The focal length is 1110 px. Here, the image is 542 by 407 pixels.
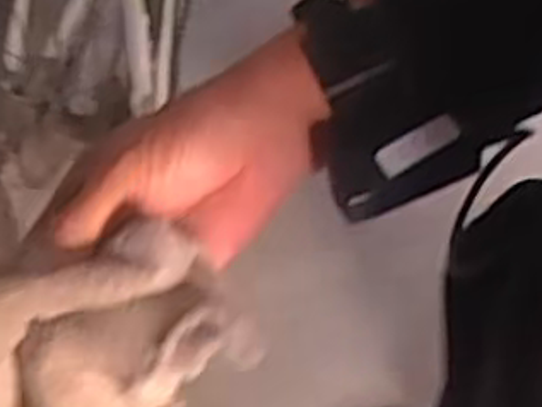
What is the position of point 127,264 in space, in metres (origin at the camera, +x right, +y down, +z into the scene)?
(-0.060, 0.026, 0.469)

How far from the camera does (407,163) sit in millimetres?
476

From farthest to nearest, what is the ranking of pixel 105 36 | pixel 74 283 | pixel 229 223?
pixel 105 36, pixel 229 223, pixel 74 283

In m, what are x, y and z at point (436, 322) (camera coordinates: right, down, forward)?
(0.222, 0.159, 1.470)

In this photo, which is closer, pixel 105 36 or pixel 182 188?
pixel 182 188

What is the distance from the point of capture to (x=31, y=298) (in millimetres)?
466

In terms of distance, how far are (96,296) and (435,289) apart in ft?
3.439

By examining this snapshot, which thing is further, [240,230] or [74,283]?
[240,230]

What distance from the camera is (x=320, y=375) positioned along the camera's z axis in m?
1.454

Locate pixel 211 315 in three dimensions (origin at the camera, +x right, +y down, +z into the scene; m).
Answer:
(-0.025, 0.047, 0.468)

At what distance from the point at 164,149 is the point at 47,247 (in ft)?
0.218

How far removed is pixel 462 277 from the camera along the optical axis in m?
0.561

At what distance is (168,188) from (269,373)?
97.6 cm

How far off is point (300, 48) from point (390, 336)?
3.330ft

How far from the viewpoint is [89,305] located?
473 mm

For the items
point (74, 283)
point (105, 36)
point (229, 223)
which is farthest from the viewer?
point (105, 36)

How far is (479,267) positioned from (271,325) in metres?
0.928

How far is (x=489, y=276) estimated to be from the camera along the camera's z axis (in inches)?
20.74

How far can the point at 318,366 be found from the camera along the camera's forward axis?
57.34 inches

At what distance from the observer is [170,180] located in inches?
19.45

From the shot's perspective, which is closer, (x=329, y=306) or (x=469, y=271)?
(x=469, y=271)

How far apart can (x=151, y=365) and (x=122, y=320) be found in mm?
25

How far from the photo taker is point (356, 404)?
1452 millimetres
